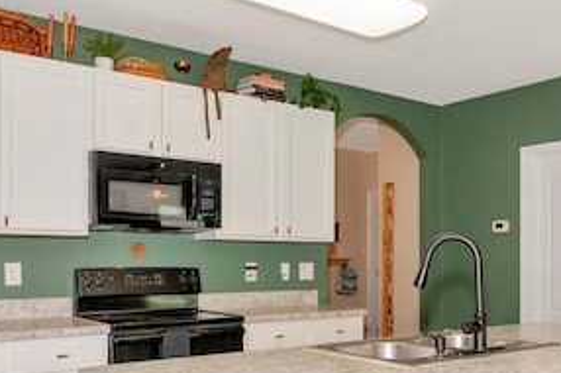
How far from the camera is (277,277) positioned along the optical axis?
181 inches

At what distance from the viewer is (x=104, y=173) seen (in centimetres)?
360

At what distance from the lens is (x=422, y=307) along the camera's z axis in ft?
18.4

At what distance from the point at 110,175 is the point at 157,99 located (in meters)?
0.54

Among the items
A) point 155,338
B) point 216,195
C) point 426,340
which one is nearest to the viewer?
point 426,340

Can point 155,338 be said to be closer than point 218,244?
Yes

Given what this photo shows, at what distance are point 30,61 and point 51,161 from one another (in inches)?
19.5

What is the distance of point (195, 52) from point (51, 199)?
1.43 metres

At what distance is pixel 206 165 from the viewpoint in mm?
3998

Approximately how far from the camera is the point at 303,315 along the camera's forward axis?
3.94 meters

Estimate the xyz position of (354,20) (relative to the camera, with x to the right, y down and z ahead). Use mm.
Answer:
(357, -769, 3152)

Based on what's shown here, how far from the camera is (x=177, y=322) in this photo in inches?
136

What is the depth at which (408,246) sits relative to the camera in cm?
589

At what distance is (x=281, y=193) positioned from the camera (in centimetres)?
430

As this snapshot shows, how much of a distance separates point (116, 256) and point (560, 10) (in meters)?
2.83

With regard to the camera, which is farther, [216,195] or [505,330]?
[216,195]

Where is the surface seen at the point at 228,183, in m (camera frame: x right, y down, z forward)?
(-0.30, -0.01, 4.11)

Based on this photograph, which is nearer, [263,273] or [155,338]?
[155,338]

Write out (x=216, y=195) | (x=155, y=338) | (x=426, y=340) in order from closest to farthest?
1. (x=426, y=340)
2. (x=155, y=338)
3. (x=216, y=195)

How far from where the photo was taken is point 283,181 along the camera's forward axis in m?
4.31

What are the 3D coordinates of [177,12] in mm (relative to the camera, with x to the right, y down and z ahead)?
(-529, -910, 3710)

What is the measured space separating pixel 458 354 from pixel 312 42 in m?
2.50

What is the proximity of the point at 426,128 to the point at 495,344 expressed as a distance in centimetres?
349
